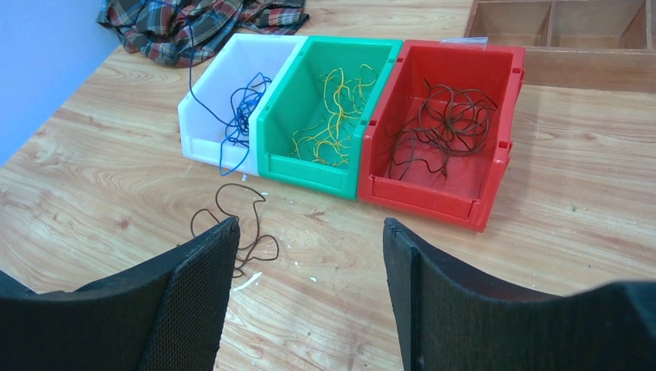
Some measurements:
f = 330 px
### How far away from the viewer does the spot at pixel 185,45 sit?
Its depth is about 23.0 inches.

### How far away from the viewer does the spot at pixel 585,162 sit?
Its depth is about 12.8 inches.

### How far away from the viewer does the spot at pixel 554,117 sit?
Its depth is about 14.1 inches.

### How far away from the viewer does the spot at pixel 145,178 sit?
Its depth is about 18.5 inches.

### How far away from the viewer does the spot at pixel 541,96 sit?
Its depth is about 14.9 inches.

### How far away from the viewer does the spot at pixel 39,59 sit?
Its depth is about 24.7 inches.

### What's the z-distance of the spot at pixel 87,188 from the camera?
The spot at pixel 87,188 sits about 19.3 inches away.

